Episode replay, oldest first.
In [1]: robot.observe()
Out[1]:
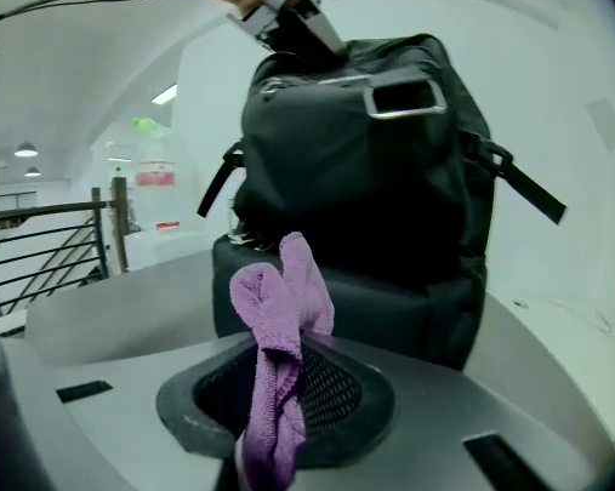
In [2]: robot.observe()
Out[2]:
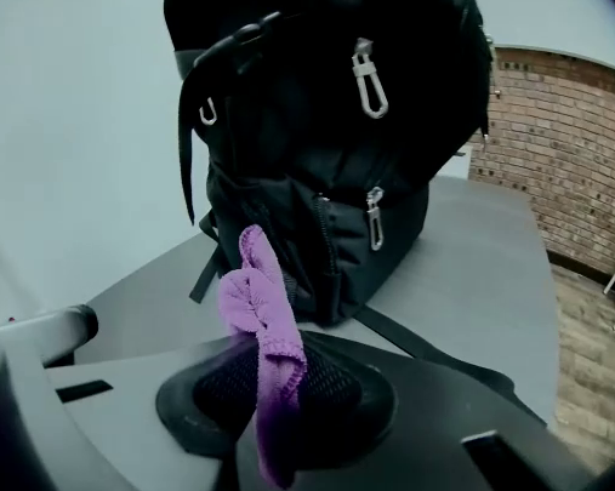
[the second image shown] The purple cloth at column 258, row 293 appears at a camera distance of 8.7 cm.
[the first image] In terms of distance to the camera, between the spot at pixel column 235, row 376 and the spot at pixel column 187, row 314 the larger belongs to the spot at pixel column 187, row 314.
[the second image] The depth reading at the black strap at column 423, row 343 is 17.8 cm.
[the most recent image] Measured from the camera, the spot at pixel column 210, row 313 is 25.5 cm away.
